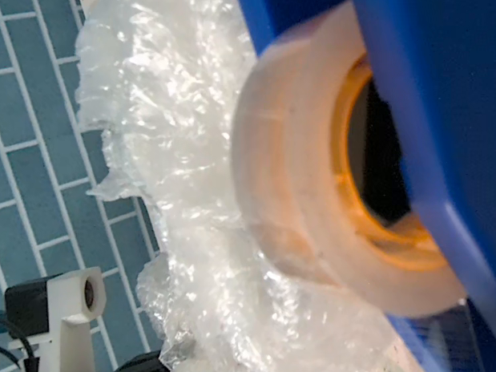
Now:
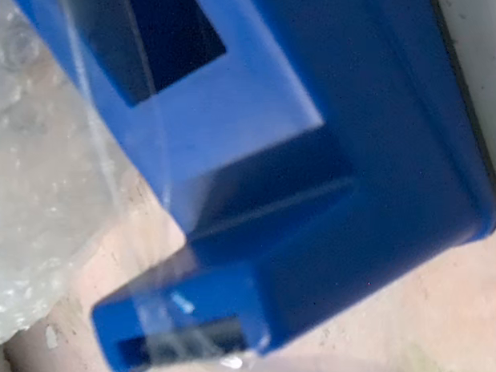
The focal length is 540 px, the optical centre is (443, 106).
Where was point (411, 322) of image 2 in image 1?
out of view
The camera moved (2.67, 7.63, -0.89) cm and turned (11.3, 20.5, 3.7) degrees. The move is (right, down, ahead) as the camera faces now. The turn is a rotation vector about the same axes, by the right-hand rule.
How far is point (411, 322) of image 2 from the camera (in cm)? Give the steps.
Same point in image 1: out of view, so can't triangulate
Depth by eye ≈ 15.0 cm
